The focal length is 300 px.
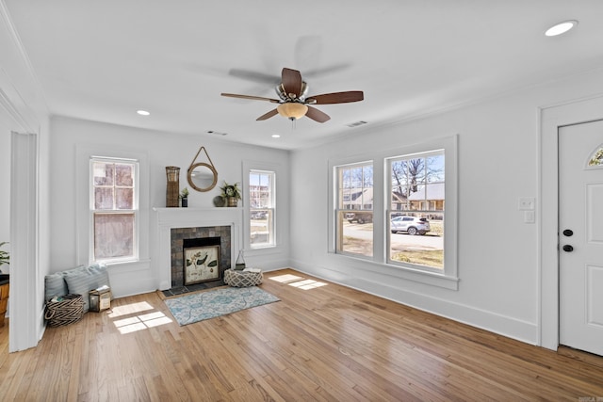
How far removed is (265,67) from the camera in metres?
2.42

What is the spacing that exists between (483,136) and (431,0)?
2.03 m

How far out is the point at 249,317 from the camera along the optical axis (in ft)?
11.6

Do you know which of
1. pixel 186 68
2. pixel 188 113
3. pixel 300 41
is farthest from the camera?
pixel 188 113

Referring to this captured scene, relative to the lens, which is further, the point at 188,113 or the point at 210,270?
the point at 210,270

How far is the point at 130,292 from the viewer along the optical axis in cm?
433

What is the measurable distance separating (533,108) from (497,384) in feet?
8.14

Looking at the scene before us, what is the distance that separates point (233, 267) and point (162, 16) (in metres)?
4.22

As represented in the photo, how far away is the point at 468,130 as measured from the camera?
333 cm

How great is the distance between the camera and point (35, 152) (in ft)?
9.16

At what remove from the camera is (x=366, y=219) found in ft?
15.4

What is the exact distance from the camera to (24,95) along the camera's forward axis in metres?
2.34

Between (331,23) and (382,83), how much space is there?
1.10 m

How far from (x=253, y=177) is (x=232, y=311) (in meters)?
2.75

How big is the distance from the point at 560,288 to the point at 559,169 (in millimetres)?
1100

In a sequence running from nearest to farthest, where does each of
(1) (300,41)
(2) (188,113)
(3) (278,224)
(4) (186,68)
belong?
(1) (300,41)
(4) (186,68)
(2) (188,113)
(3) (278,224)

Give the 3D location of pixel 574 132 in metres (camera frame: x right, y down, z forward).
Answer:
(2.45, -0.62, 2.65)

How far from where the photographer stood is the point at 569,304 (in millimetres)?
2688

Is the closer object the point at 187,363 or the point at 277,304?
the point at 187,363

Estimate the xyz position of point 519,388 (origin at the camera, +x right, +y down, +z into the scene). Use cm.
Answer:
(161, 138, 218)

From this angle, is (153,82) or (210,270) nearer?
(153,82)

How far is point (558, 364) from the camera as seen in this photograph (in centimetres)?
247

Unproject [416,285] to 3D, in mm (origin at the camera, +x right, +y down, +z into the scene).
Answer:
(1506, 1106, 3852)
